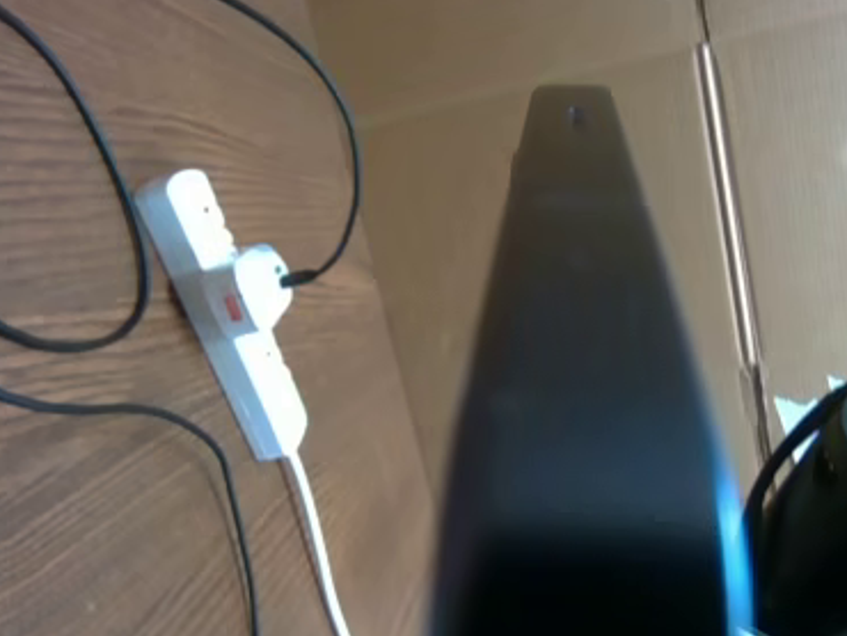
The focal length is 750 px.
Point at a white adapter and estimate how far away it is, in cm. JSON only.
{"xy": [227, 280], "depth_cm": 46.4}
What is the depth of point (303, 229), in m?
0.717
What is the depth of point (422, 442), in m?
0.983
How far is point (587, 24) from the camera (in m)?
0.845
